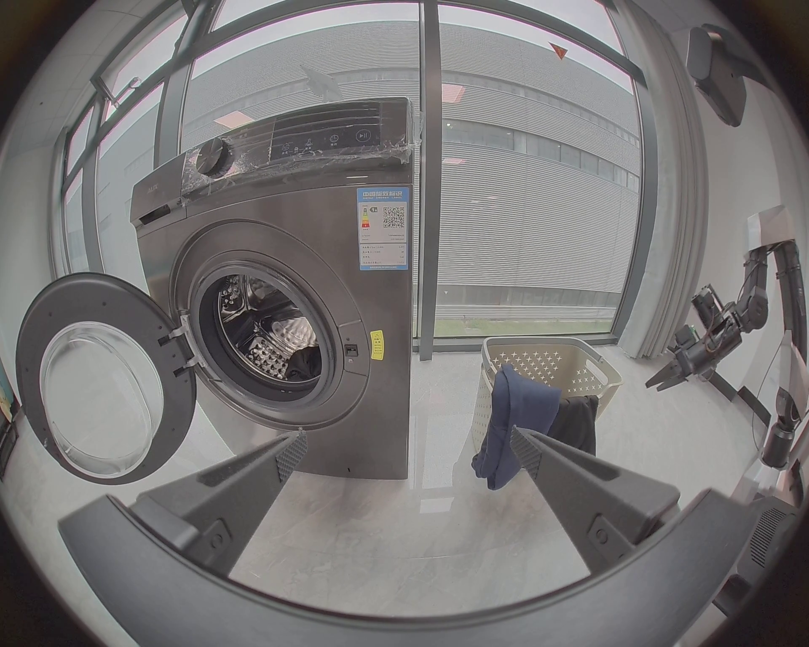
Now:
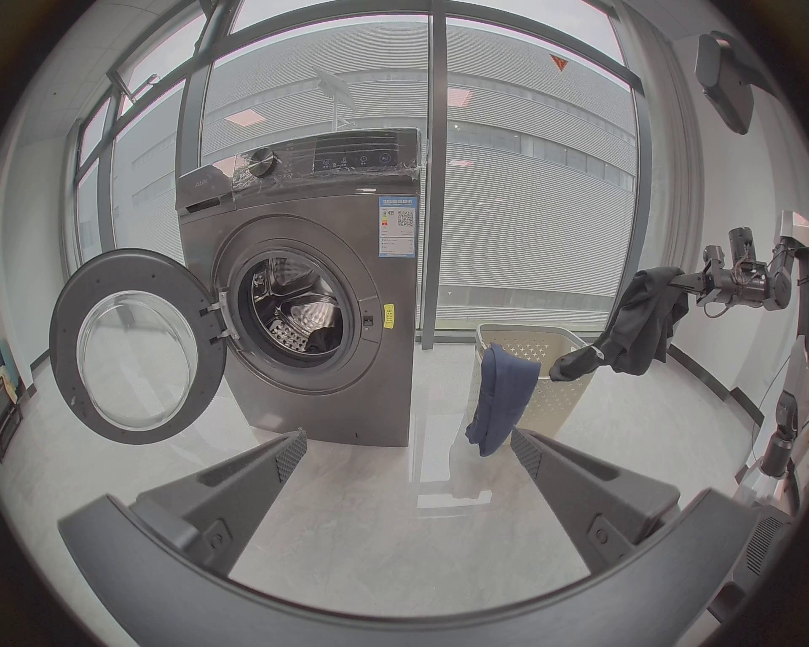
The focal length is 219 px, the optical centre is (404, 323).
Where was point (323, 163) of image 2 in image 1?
[282, 148]
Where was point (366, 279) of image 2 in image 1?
[346, 299]
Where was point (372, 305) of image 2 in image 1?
[355, 331]
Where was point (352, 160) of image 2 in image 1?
[318, 141]
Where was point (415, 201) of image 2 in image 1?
[407, 192]
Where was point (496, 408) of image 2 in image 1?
[510, 443]
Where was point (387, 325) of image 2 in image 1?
[375, 356]
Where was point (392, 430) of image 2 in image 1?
[388, 464]
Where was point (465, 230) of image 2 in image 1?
[460, 229]
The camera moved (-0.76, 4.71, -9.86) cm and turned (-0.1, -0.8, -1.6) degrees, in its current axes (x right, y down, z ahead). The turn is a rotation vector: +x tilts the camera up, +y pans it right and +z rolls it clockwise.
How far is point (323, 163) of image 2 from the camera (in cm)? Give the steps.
In image 1: (282, 148)
Lens distortion: too large to triangulate
Depth by eye ≈ 31.6 cm
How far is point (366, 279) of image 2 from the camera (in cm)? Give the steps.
In image 1: (346, 299)
Lens distortion: small
With the camera's turn undone = (346, 299) rotated by (0.1, 0.8, 1.6) degrees = (350, 297)
Disparity in y = 297 - 279 = 18 px
Pixels from centre = 297 - 323 = -26 px
Depth = (focal length · move down - pixels from centre · move ahead) / disparity = (219 · 4.71 - (-26) · (-9.86)) / 18 = (1031.49 - 256.36) / 18 = 775.13 / 18 = 43.1 cm
